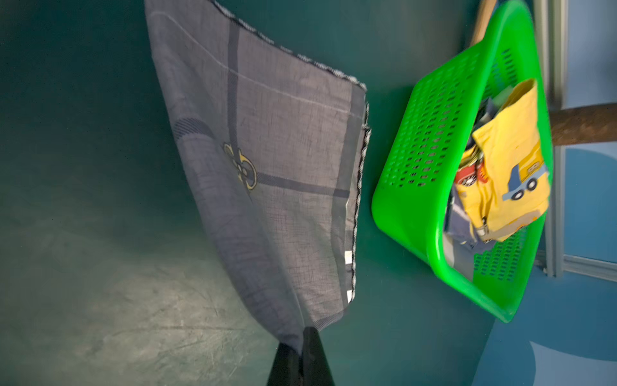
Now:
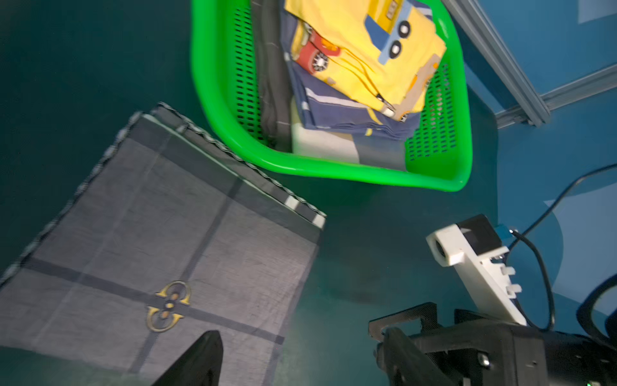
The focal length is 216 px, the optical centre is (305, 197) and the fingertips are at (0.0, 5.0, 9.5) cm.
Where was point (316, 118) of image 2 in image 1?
[450, 224]
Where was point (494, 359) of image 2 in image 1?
out of view
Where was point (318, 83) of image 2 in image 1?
[455, 192]
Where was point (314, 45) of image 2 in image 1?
[476, 169]
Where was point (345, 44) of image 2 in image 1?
[492, 177]
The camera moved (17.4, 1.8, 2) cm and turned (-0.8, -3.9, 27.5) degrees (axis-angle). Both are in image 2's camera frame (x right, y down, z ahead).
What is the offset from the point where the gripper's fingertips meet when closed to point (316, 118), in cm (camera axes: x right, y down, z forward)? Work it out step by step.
Match in image 1: (450, 224)
Lens distortion: small
Corrected for the turn = (450, 224) rotated by (0.8, 3.9, -27.5) degrees = (467, 145)
Disparity in x = 467 - 316 = 151 px
Pixels from centre = 467 - 305 = 162 px
Depth = (focal length * move right - pixels from centre * move ahead) / disparity = (216 * 17.4 - 162 * 2) / 151 = (3758.4 - 324) / 151 = 3434.4 / 151 = 22.7 cm
Right of the camera ~ 1.1 cm
Down from the camera ~ -7.9 cm
From the fingertips = (right, down, depth) - fingertips = (1.1, -7.9, 22.7) - (0.0, 5.0, 9.5) = (1.1, -12.9, 13.2) cm
Between the fingers? no
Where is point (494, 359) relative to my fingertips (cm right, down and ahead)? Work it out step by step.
Match in image 1: out of view, so can't triangulate
Depth by eye ~ 13.0 cm
Right of the camera ~ 11.4 cm
Down from the camera ~ 9.2 cm
From the fingertips = (right, down, depth) - fingertips = (11.4, 9.2, 13.0) - (0.0, 5.0, 9.5) = (11.4, 4.2, 3.5) cm
Between the fingers? no
